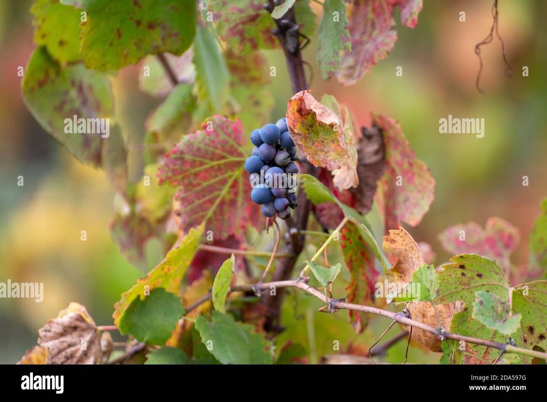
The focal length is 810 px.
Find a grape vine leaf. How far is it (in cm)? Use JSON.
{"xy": [212, 178], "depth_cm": 72.8}
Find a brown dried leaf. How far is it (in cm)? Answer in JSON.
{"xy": [71, 337], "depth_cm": 68.4}
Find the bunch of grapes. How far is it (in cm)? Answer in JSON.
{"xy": [273, 169], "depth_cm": 63.5}
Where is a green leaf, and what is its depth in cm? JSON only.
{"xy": [67, 102], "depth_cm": 79.7}
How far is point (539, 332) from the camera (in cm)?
63.6
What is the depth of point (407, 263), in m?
0.64
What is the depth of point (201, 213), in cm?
73.4
